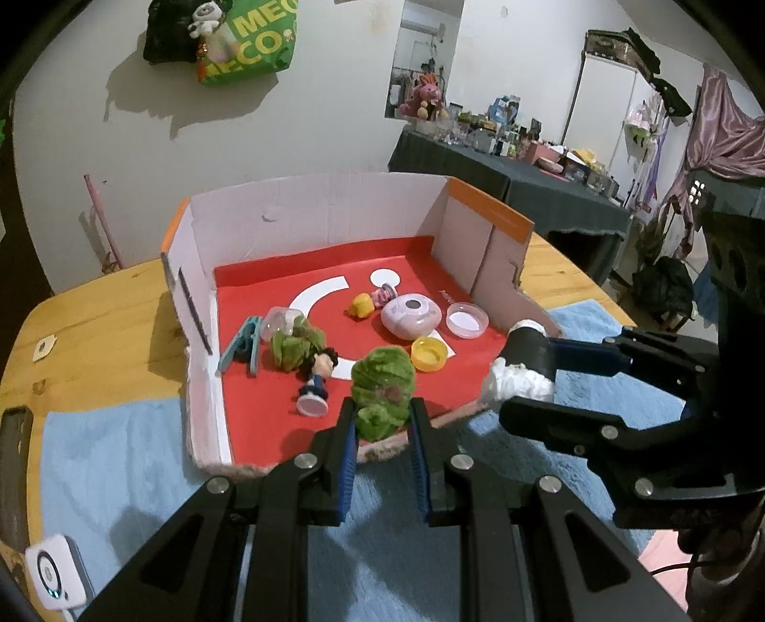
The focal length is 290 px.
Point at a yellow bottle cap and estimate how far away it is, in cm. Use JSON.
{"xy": [428, 354], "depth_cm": 24.1}
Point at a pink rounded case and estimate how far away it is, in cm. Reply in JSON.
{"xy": [410, 316], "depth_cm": 24.8}
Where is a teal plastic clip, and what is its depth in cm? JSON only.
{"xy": [240, 344], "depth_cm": 22.1}
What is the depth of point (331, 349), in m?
0.217
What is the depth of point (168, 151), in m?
0.828
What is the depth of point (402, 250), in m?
0.350
